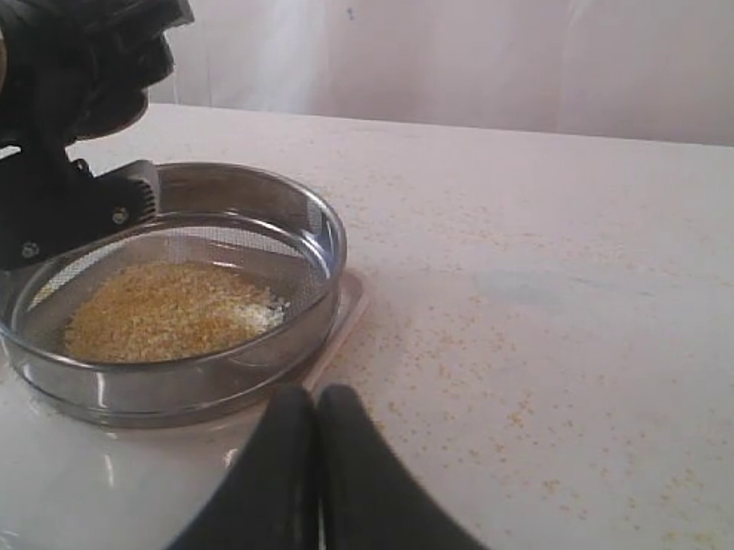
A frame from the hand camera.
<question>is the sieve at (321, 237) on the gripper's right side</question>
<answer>yep</answer>
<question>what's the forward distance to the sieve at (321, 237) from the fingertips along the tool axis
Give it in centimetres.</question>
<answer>approx. 33cm</answer>
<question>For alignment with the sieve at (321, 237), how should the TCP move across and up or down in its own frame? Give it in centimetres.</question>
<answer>right by 1cm; down by 8cm</answer>
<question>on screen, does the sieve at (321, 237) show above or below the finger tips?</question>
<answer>above</answer>
